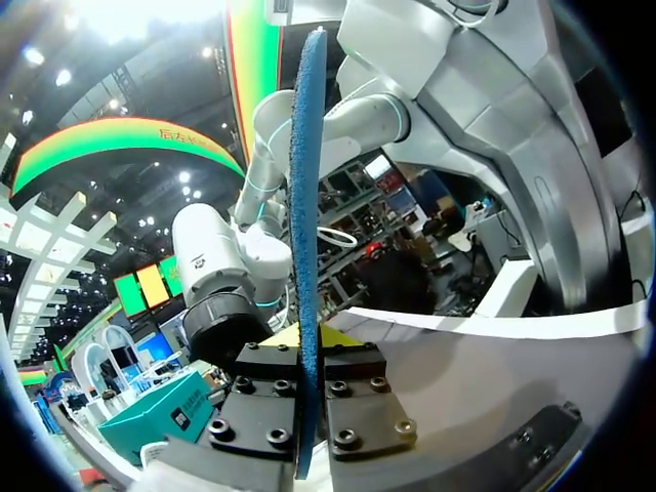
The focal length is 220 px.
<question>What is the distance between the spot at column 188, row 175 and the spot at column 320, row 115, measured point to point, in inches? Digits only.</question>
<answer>250.0</answer>
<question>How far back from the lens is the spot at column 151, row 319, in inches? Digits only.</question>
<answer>201.7</answer>
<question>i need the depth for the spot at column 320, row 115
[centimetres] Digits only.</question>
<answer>6.6</answer>
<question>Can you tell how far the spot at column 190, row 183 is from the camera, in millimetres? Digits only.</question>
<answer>5284</answer>
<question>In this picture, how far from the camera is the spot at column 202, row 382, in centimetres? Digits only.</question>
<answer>54.7</answer>
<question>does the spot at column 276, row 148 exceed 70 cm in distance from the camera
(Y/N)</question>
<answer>N</answer>
